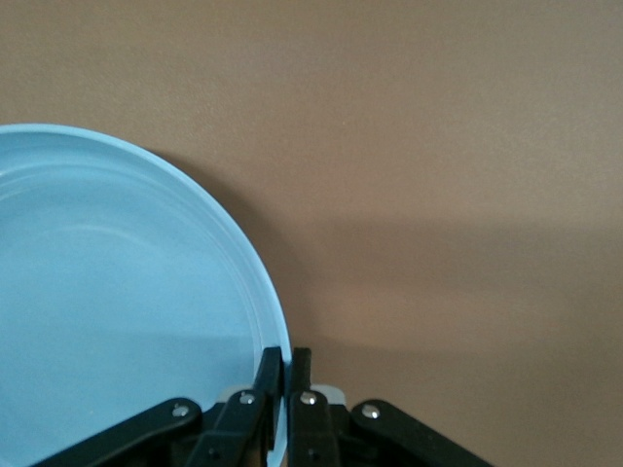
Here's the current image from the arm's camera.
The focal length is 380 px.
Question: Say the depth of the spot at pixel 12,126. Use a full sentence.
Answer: The distance from the camera to the spot at pixel 12,126 is 14.7 cm.

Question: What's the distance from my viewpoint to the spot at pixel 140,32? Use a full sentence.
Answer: The camera's distance to the spot at pixel 140,32 comes out to 15.8 cm.

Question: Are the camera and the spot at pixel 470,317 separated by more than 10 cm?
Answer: Yes.

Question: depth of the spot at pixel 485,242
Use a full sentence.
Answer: The range from the camera to the spot at pixel 485,242 is 16.8 cm.

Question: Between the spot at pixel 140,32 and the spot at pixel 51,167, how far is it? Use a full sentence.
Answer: The distance of the spot at pixel 51,167 from the spot at pixel 140,32 is about 6.9 cm.

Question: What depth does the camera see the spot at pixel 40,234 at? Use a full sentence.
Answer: The spot at pixel 40,234 appears at a camera distance of 16.7 cm.

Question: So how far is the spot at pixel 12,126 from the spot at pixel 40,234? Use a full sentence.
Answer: Measured in 3D, the distance from the spot at pixel 12,126 to the spot at pixel 40,234 is 4.7 cm.

